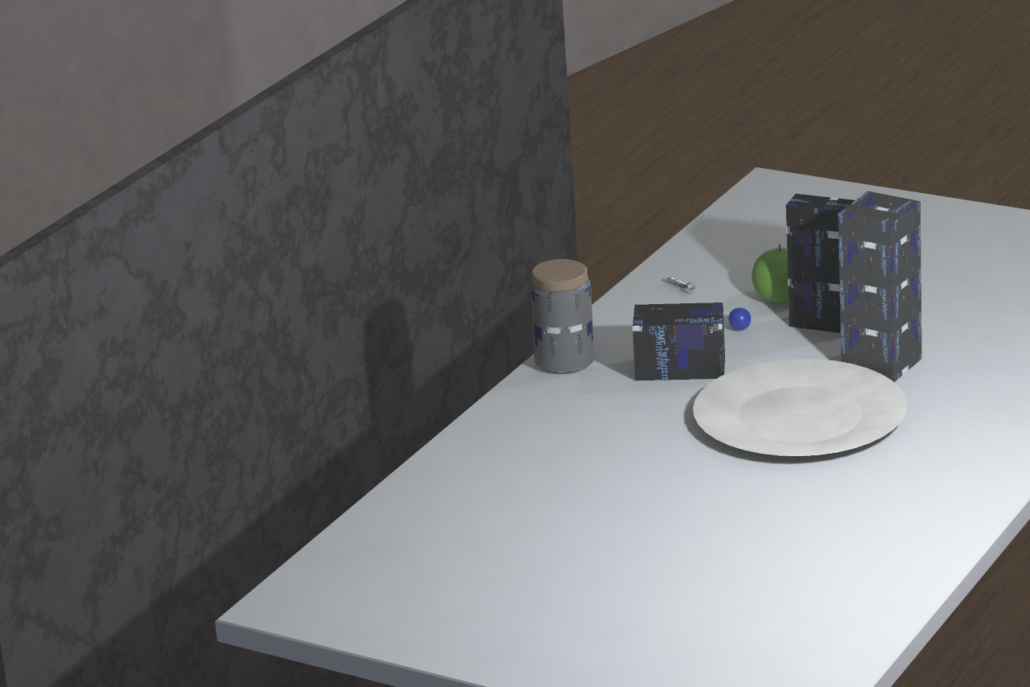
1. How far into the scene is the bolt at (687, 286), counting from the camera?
Around 4.4 meters.
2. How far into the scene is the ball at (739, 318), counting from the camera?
Around 4.3 meters.
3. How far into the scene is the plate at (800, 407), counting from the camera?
Around 4.1 meters.
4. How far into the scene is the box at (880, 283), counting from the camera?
Around 4.1 meters.
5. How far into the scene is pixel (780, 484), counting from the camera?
Around 3.9 meters.
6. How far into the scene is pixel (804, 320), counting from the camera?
Around 4.3 meters.
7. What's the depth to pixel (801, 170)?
Around 7.1 meters.
